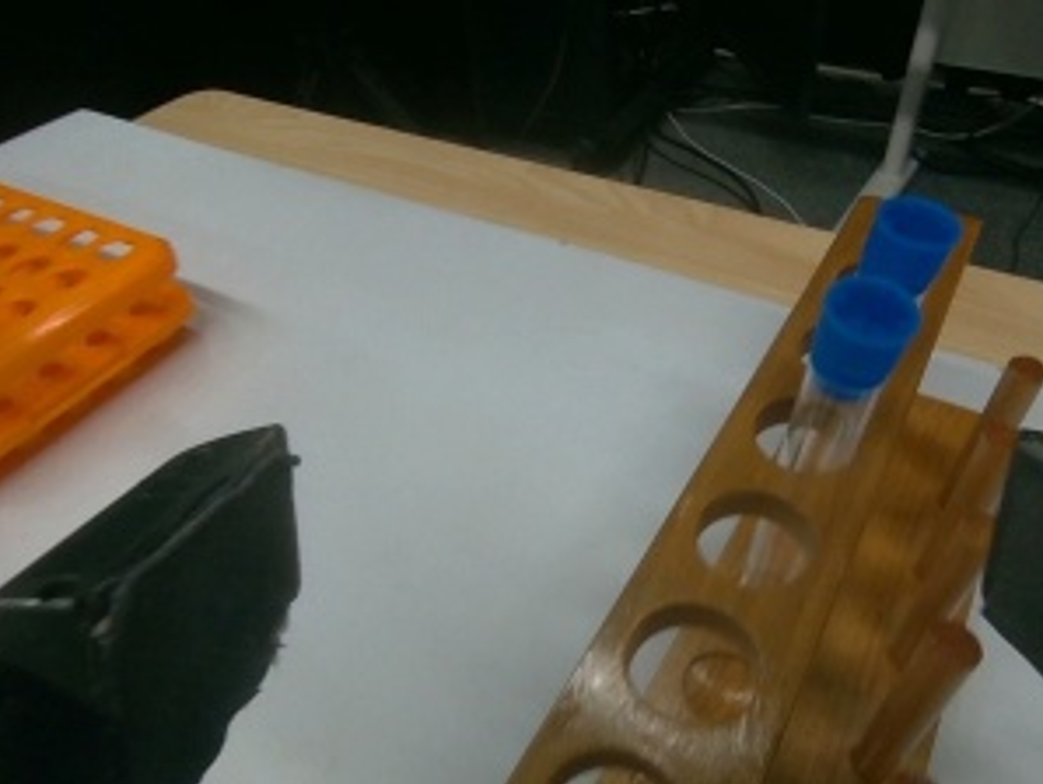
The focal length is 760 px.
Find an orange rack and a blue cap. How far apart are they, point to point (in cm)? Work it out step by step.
Orange rack: at (5, 299), depth ≈ 28.8 cm
Blue cap: at (869, 309), depth ≈ 13.4 cm
Offset across the image ≈ 26.8 cm
Depth offset = 28.8 − 13.4 = 15.4 cm
Total distance = √(offset across the image² + depth offset²) = √(26.8² + 15.4²) = 30.9 cm
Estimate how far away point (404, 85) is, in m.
1.540
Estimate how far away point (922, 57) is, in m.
1.382
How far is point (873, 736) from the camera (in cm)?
17.2
